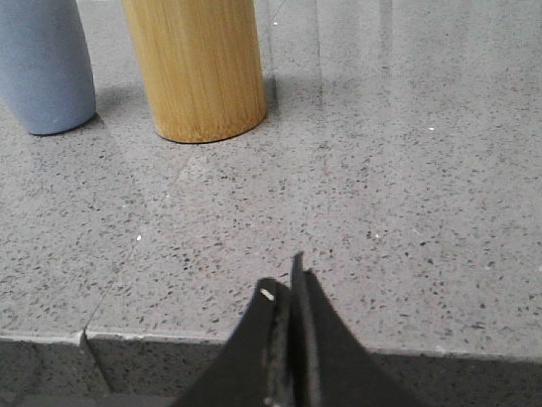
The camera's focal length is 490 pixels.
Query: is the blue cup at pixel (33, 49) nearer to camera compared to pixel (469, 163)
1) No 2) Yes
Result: 1) No
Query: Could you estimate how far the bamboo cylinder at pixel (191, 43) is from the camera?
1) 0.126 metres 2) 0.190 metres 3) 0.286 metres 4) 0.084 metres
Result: 3) 0.286 metres
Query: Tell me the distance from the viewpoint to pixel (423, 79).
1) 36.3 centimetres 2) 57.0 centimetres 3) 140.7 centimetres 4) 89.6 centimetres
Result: 1) 36.3 centimetres
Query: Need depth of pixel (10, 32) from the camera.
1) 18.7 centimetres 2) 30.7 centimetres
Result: 2) 30.7 centimetres
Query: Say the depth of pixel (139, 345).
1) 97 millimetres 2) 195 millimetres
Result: 2) 195 millimetres
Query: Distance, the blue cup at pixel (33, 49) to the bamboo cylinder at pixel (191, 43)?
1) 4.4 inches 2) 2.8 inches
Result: 1) 4.4 inches
